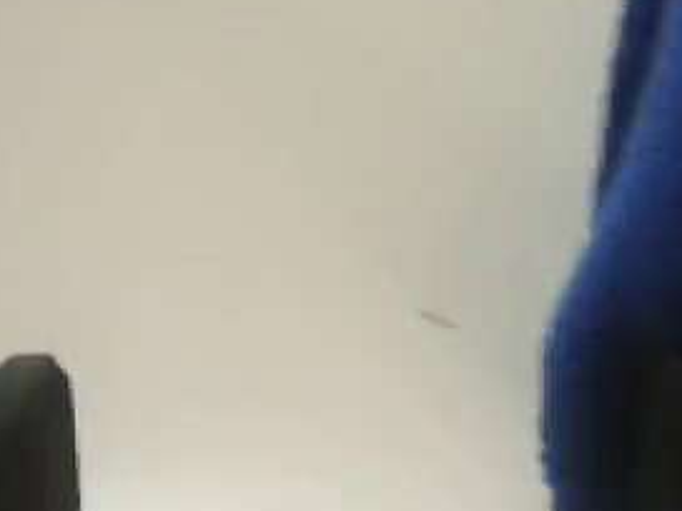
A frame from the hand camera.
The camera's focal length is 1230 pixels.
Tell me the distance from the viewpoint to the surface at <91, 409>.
Roughly 9.3in.
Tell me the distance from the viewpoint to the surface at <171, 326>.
Roughly 8.8in.
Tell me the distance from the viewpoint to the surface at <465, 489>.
Roughly 6.9in.
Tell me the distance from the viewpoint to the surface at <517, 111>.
Roughly 7.0in.
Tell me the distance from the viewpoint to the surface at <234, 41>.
Roughly 8.8in.
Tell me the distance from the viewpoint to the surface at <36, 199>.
Roughly 10.3in.
